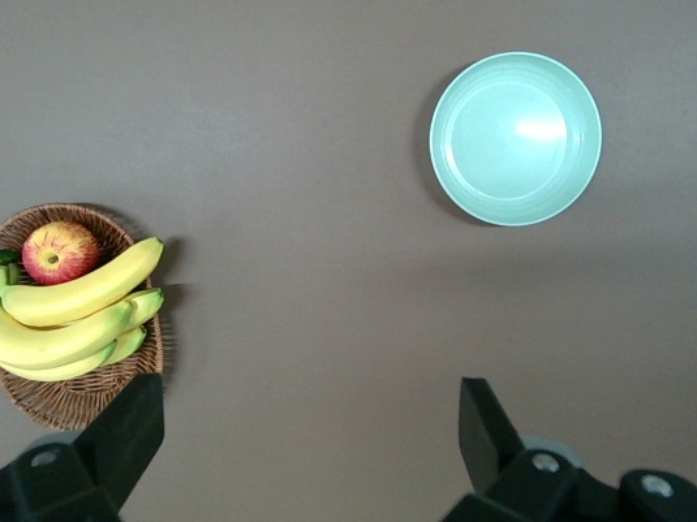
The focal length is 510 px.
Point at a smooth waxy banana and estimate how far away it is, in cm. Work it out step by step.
Pixel: (37, 306)
Endpoints: (3, 307), (152, 269)
Span in the image = sqrt((152 - 3)^2 + (307 - 269)^2) = 154 px
Physical span: about 15.7 cm
Depth = focal length * physical span / span in the image = 510 * 15.7 / 154 = 52.0 cm
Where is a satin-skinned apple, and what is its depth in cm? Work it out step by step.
Pixel: (60, 251)
Endpoints: (50, 222), (69, 280)
Span in the image = sqrt((69 - 50)^2 + (280 - 222)^2) = 61 px
Physical span: about 6.7 cm
Depth = focal length * physical span / span in the image = 510 * 6.7 / 61 = 56.0 cm
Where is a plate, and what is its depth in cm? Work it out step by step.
Pixel: (515, 128)
Endpoints: (515, 52), (515, 225)
Span in the image = 225 - 52 = 173 px
Physical span: about 19.8 cm
Depth = focal length * physical span / span in the image = 510 * 19.8 / 173 = 58.4 cm
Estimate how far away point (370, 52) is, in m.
0.59
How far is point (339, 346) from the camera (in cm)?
62.3
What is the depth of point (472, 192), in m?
0.60
